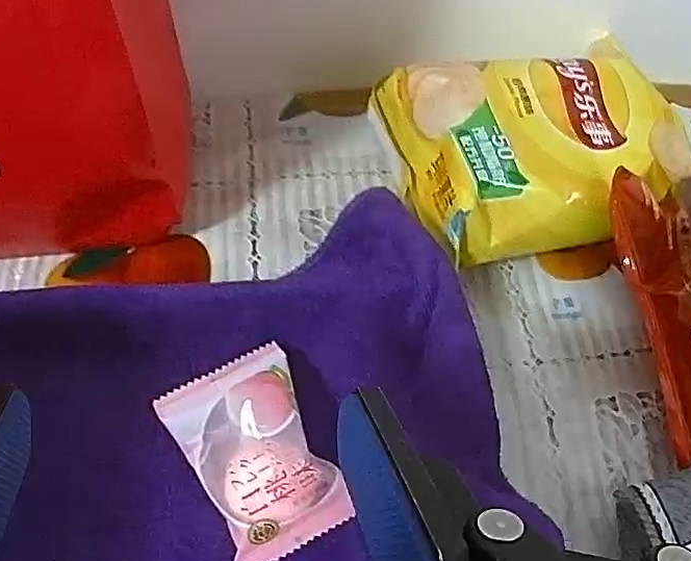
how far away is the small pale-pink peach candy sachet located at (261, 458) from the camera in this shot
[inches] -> I'd estimate 9.0 inches.
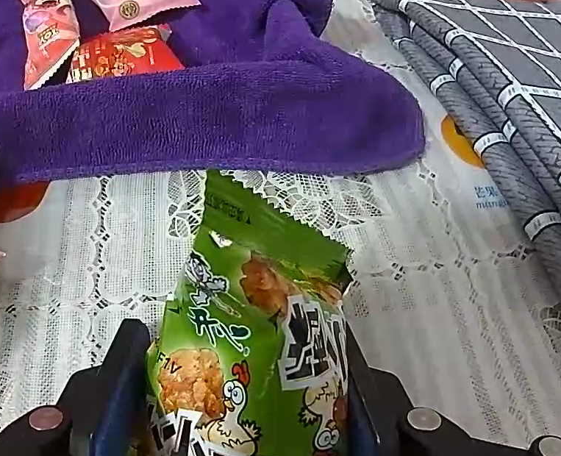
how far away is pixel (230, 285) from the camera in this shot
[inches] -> I'd estimate 3.5 inches.
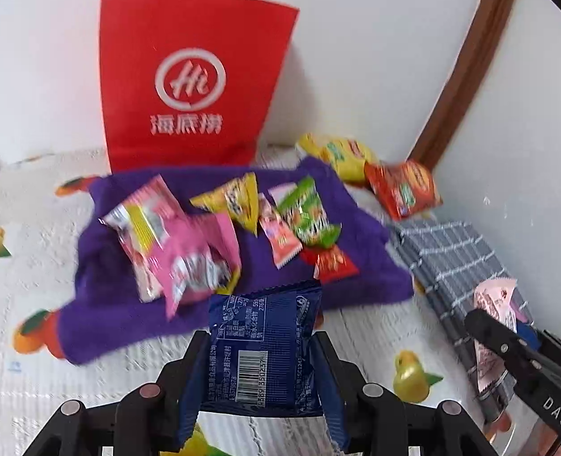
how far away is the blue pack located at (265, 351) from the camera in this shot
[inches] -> I'd estimate 4.0 inches.
